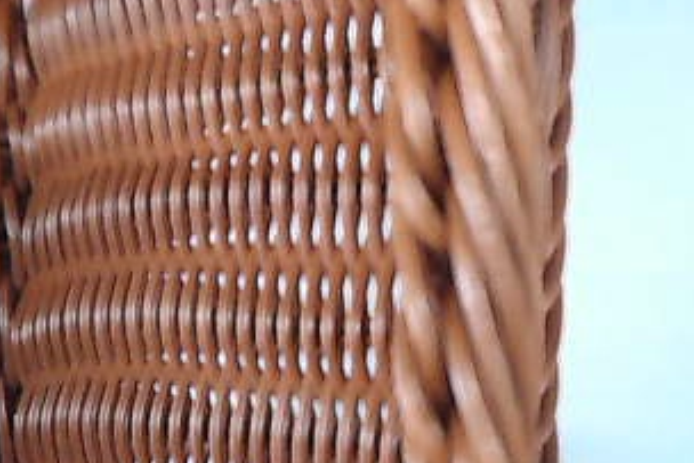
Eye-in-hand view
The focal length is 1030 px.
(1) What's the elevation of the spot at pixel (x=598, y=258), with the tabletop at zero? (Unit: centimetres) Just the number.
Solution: 0.0
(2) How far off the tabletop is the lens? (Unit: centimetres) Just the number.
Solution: 28.1
